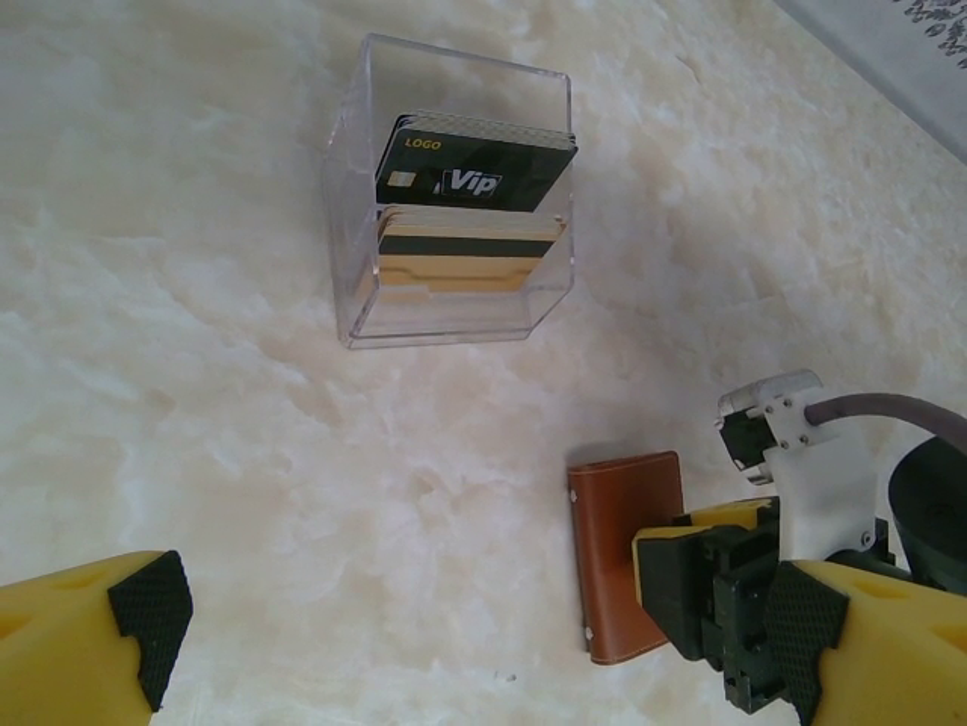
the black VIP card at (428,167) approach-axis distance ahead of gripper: 19.5 cm
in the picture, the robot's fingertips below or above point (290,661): above
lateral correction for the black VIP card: left
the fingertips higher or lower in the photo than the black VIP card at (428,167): lower
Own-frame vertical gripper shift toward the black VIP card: up
